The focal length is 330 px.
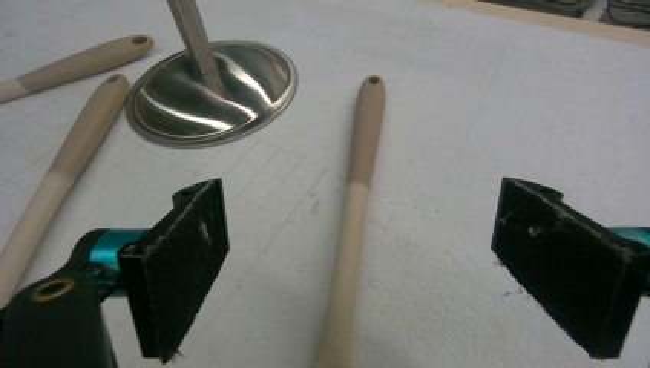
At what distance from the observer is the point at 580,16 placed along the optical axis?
153.7 centimetres

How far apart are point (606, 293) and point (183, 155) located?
0.243 metres

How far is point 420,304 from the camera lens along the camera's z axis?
0.170 metres

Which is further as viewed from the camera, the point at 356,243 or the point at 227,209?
the point at 227,209

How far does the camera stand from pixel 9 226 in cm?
21.3

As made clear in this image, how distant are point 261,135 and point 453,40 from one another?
0.686ft

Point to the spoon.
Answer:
(353, 201)

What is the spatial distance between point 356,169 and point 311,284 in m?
0.080

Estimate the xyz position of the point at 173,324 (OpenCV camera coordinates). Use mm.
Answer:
(-32, 30, 70)

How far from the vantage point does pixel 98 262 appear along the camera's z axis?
0.068 m

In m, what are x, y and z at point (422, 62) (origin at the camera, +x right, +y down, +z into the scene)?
(0.087, -0.109, 0.299)

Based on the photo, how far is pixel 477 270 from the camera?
179 mm

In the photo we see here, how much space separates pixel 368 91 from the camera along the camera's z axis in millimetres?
258

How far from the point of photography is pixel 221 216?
0.314 feet

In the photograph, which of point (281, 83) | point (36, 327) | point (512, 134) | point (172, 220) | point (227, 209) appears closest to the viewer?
point (36, 327)

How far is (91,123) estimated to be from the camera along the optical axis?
0.809 ft

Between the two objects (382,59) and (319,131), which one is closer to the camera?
(319,131)

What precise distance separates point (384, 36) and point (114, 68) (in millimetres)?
264
